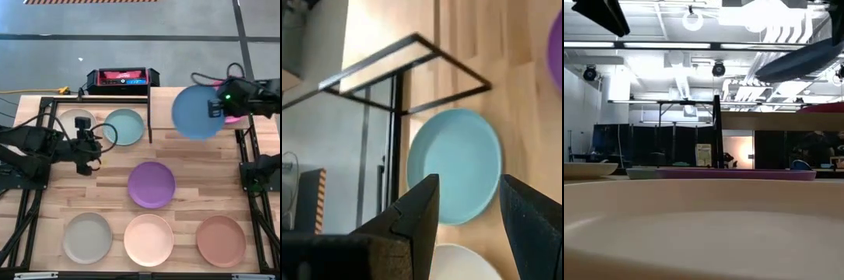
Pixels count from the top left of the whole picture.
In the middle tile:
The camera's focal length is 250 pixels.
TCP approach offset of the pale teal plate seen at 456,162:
285 mm
